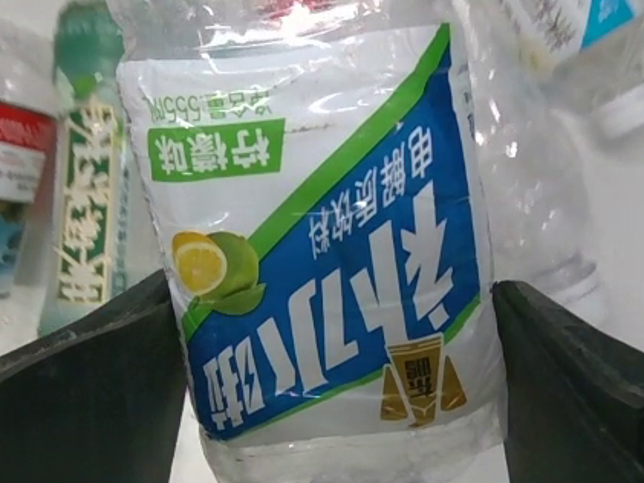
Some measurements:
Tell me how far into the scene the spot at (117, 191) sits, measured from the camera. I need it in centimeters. 28.4
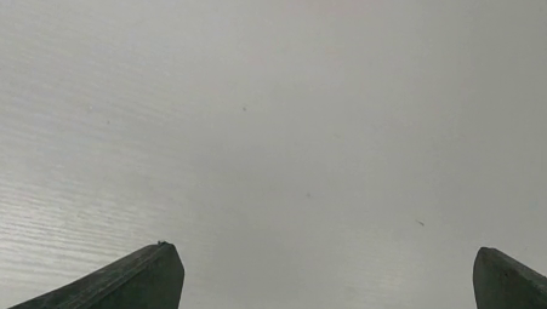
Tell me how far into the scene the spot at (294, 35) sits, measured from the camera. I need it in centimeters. 37.7
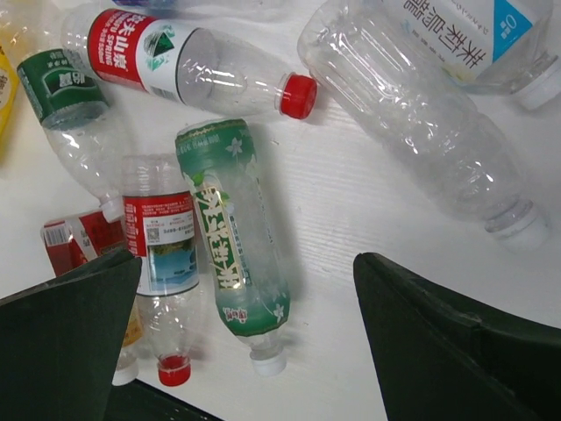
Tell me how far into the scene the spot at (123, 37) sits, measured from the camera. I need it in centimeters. 29.3
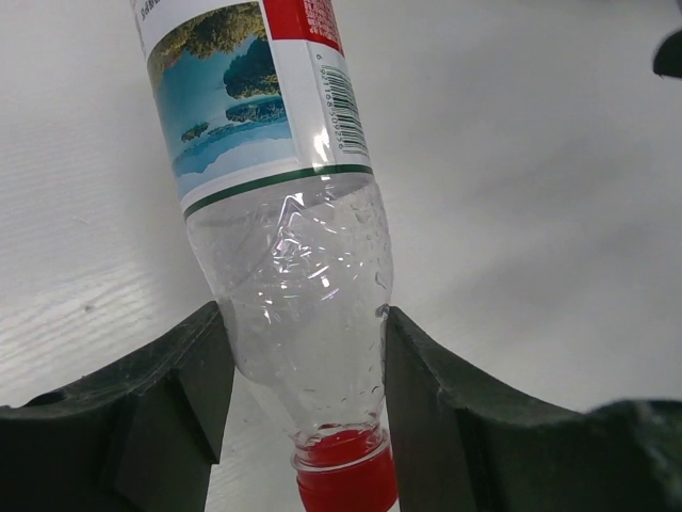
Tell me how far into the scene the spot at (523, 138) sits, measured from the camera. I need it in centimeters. 40.5
